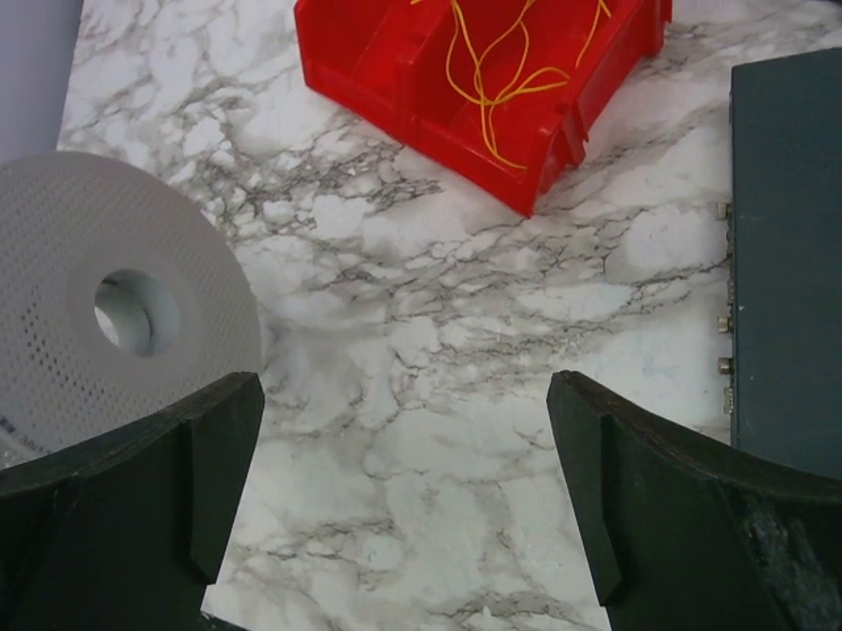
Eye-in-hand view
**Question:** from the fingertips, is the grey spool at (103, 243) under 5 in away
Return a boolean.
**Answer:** false

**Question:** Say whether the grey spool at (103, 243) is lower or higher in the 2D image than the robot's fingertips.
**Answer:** higher

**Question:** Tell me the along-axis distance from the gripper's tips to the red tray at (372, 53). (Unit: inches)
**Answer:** 15.4 in

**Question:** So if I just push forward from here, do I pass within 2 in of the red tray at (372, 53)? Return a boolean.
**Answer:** false

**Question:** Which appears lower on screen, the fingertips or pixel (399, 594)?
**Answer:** pixel (399, 594)

